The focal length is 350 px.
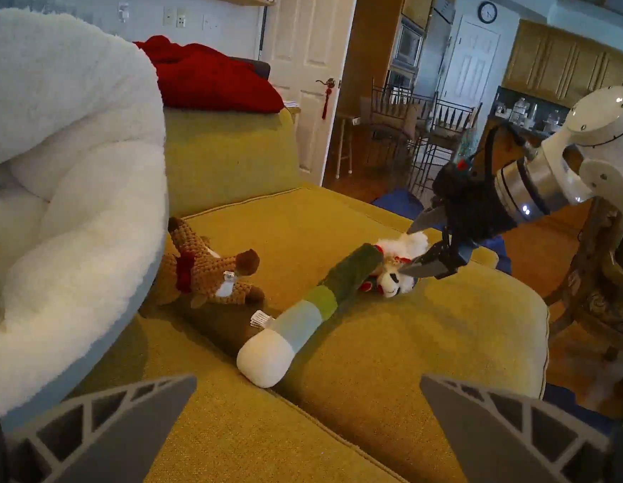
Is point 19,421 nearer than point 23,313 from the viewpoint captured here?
Yes

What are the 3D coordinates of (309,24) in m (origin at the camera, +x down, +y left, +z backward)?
(-1.594, 0.011, -2.519)

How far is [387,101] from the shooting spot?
3.40 m

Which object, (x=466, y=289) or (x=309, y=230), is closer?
(x=466, y=289)

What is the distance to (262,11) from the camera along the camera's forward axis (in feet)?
8.55

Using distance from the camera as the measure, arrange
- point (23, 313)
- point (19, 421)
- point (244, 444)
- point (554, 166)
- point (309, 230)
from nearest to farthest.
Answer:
point (19, 421)
point (23, 313)
point (244, 444)
point (554, 166)
point (309, 230)

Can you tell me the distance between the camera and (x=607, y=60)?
3.81 meters

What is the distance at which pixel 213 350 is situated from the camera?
0.40m

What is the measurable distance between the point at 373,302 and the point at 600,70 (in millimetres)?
5508

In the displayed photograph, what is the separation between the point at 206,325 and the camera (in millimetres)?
449

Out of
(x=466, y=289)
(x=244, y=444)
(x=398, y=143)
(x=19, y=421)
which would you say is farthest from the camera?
(x=398, y=143)

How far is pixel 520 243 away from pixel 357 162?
5.921 feet

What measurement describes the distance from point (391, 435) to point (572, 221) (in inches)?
167.90

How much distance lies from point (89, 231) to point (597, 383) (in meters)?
2.09

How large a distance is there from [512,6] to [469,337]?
537.2 cm

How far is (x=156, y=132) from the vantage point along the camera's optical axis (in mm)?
377

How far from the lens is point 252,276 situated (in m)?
0.51

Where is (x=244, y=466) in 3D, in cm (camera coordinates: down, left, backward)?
(18.3, 5.5, -25.4)

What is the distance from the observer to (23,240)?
34.4 cm

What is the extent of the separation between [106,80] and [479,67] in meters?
5.39

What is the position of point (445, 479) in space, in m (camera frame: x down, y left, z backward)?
(0.240, -0.138, -0.309)

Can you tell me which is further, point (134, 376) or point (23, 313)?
point (134, 376)

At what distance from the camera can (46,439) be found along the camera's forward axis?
60mm
